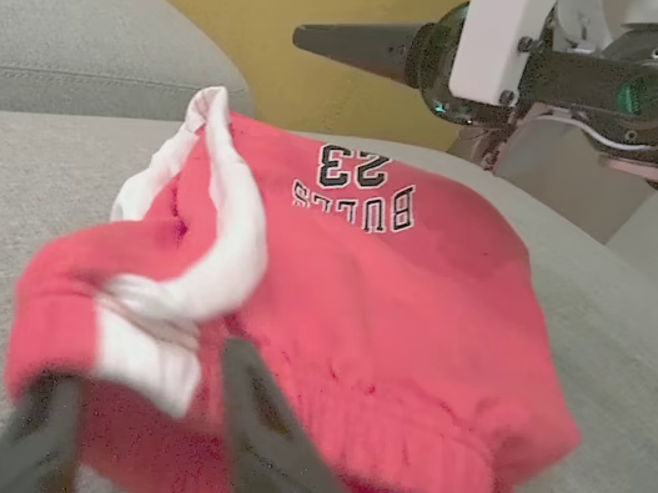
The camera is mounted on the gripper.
Query: Give an estimate of the distance between the point at (300, 170) and the point at (326, 385). In centimeters, please.
Result: ~21.4 centimetres
Query: Give me the direct distance from the point at (8, 230) to the point at (501, 222). In centimeters, please.
Result: ~21.9 centimetres
Query: Tell me the distance from the viewpoint to the point at (501, 222). In centimeters, please.
Result: ~31.1 centimetres
Query: What distance separates the point at (81, 194) from the camera, in centimeters?
Result: ~23.1 centimetres
Query: Give the depth of the point at (326, 385) relative to the camera. In centimeters, please.
Result: ~13.4 centimetres
